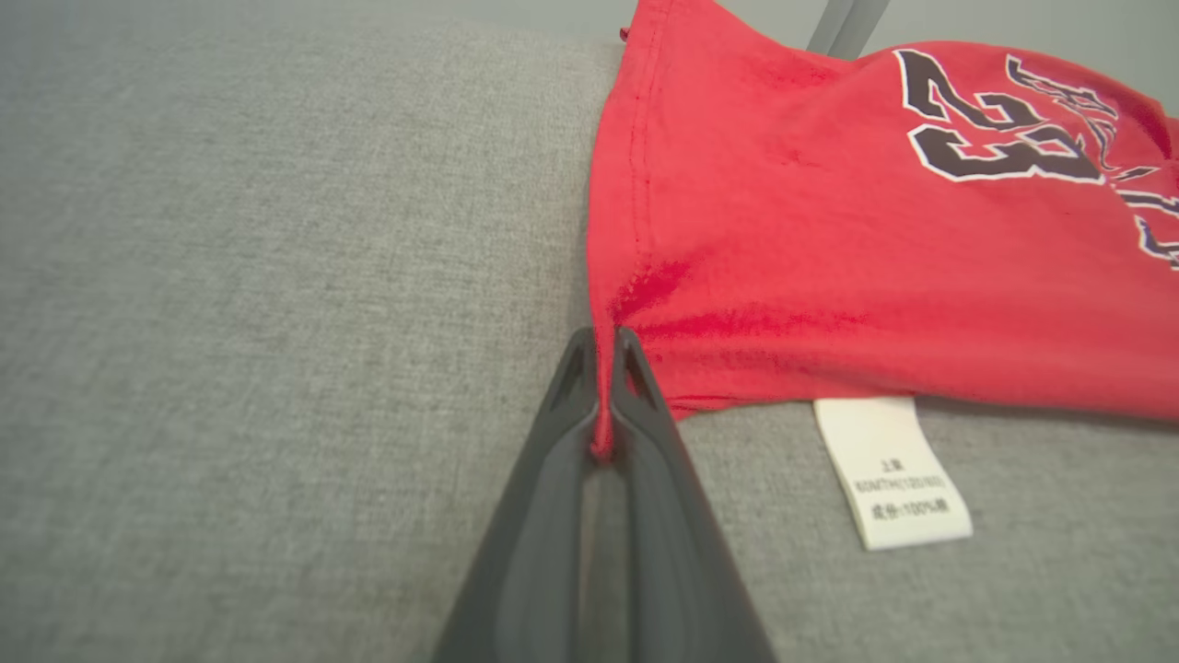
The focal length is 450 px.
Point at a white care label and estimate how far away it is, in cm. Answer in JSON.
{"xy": [893, 469], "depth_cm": 9.7}
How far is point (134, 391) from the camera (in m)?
0.083
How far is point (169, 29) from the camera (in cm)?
18.1
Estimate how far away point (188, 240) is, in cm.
10.7
